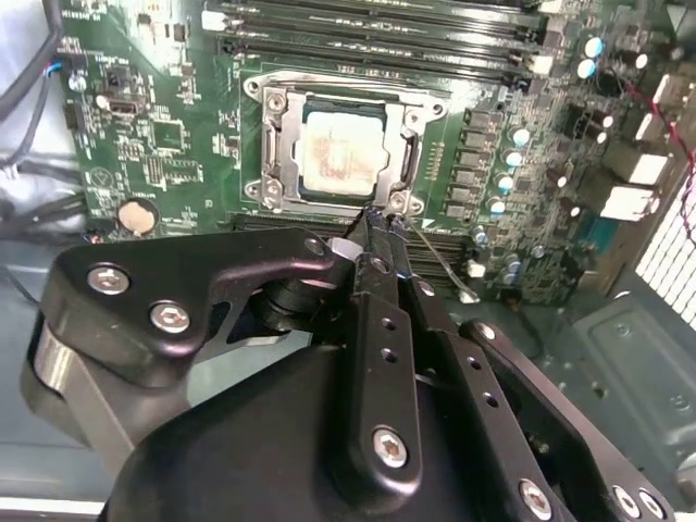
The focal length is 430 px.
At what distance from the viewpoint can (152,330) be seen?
0.065 meters

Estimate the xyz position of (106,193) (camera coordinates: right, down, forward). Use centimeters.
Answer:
(-13.7, -3.8, 24.5)

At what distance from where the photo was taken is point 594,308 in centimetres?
24.5

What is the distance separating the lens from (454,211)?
0.806 ft

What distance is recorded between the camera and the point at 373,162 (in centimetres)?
22.9

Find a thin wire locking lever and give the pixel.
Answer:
(447,271)

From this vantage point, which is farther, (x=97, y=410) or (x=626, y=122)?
(x=626, y=122)

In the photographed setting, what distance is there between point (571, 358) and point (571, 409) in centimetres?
15.3

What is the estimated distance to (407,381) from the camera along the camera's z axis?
7.7 centimetres

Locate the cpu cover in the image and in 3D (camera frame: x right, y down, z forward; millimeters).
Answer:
[274,143], at (-37, -60, 224)

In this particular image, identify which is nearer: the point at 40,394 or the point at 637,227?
the point at 40,394

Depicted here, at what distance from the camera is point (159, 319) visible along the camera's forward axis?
0.222 ft

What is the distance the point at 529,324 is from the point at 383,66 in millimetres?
176

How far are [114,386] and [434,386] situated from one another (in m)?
0.060

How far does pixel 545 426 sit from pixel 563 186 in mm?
185

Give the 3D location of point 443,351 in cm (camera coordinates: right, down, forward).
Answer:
(2.1, 2.0, 9.5)

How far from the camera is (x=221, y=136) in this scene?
228 millimetres

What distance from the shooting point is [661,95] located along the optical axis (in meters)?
0.203

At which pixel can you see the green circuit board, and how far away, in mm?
(164,131), 227 mm

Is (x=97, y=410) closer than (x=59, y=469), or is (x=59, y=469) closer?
(x=97, y=410)
